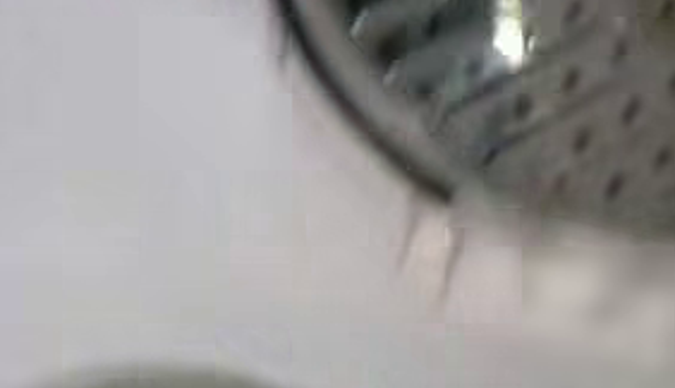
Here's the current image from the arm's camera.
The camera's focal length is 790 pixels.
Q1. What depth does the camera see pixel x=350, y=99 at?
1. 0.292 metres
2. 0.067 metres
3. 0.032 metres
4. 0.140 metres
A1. 1

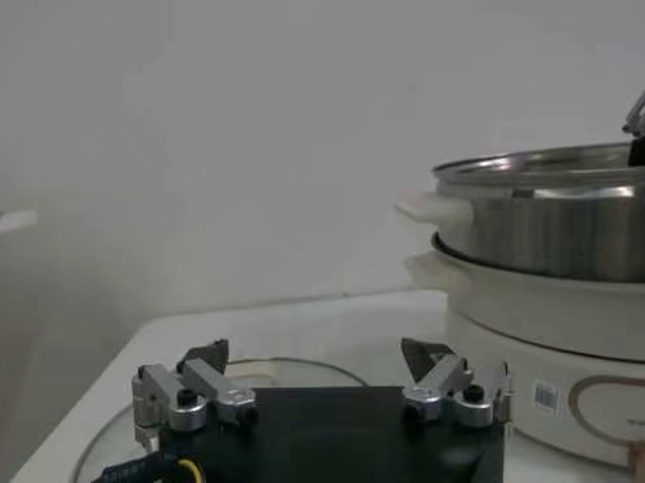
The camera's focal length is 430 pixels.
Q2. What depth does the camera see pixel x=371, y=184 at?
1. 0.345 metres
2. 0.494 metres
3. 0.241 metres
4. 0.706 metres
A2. 4

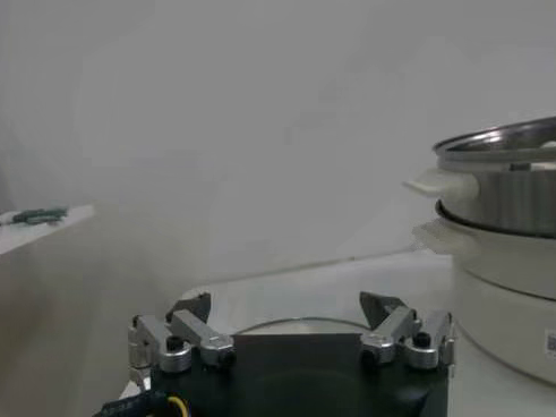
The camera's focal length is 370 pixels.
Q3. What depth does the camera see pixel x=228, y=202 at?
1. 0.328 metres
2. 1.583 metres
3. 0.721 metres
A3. 3

